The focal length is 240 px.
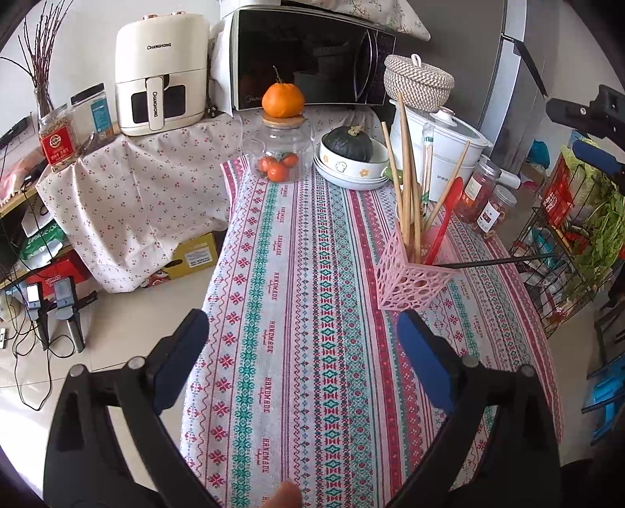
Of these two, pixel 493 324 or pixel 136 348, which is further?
pixel 136 348

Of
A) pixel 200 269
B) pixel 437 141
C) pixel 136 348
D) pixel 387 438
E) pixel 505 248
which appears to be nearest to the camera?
pixel 387 438

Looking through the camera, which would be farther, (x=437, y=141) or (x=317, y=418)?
(x=437, y=141)

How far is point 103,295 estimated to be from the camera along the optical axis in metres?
0.563

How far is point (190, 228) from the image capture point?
584mm

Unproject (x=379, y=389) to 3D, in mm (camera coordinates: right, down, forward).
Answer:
(87, 161, 224)

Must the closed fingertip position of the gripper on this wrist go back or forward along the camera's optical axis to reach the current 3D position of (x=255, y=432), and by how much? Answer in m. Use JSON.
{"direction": "forward", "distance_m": 0.054}

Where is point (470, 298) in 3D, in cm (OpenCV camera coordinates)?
(27.5, 8.6, 31.6)

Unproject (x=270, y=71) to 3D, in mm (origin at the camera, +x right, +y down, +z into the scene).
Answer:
(-67, -374, 415)

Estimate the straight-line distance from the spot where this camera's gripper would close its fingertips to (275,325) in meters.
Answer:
0.158

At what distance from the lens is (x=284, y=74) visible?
0.436 m

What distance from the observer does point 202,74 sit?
41.5 centimetres

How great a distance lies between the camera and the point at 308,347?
10.19 inches

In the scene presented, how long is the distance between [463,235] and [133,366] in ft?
1.769

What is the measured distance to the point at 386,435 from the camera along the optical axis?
0.186m

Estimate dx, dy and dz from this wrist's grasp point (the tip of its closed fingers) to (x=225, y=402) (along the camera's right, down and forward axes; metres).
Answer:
(-0.079, 0.129, 0.072)

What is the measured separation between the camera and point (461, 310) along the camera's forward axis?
30.0cm

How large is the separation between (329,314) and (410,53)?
2.838ft

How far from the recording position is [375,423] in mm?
196

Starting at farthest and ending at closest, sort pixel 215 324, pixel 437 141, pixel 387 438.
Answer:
pixel 437 141 > pixel 215 324 > pixel 387 438

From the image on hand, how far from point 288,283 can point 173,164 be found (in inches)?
16.33

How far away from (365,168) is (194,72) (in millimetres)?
429

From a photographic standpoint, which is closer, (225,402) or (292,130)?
(225,402)

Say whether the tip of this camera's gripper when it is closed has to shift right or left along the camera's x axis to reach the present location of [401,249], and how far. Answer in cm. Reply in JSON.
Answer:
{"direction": "right", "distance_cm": 10.6}

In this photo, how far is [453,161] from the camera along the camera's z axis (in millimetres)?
385

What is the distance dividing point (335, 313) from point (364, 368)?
8.0cm

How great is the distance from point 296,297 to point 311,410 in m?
0.143
